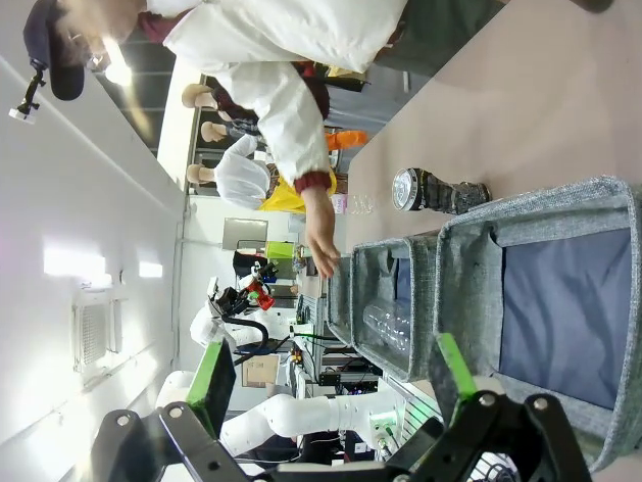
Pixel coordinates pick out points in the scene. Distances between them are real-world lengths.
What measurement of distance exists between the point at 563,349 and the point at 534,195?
6.51 inches

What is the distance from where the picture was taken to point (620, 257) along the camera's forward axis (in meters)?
0.247

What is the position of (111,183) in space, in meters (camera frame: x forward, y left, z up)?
(3.021, 1.931, 0.541)

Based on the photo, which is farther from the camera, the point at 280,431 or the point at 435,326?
the point at 280,431

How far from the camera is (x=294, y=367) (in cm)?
264.3

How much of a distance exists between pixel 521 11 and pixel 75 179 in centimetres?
294.7

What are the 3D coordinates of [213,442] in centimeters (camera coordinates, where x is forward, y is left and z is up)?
(8.1, 2.7, -5.0)

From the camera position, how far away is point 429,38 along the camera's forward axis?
0.622 meters

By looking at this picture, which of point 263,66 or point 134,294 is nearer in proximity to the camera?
point 263,66

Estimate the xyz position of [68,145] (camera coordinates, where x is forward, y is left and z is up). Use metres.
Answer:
(2.247, 1.874, 0.721)

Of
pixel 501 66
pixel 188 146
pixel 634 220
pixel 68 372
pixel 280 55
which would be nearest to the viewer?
pixel 634 220

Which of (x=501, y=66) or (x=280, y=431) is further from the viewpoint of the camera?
(x=280, y=431)

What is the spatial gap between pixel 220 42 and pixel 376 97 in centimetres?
161.3

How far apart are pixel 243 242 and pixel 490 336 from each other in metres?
5.125

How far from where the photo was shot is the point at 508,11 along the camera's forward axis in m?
0.402

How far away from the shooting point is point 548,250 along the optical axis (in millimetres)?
347

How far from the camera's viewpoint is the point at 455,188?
472mm

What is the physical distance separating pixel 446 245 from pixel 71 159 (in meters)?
2.842

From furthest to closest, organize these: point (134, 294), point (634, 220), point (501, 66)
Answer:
point (134, 294), point (501, 66), point (634, 220)

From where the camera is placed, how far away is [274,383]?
2.789 meters

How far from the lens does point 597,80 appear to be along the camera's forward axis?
27.2 centimetres

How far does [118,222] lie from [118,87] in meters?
1.752

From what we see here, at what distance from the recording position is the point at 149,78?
163.80 inches
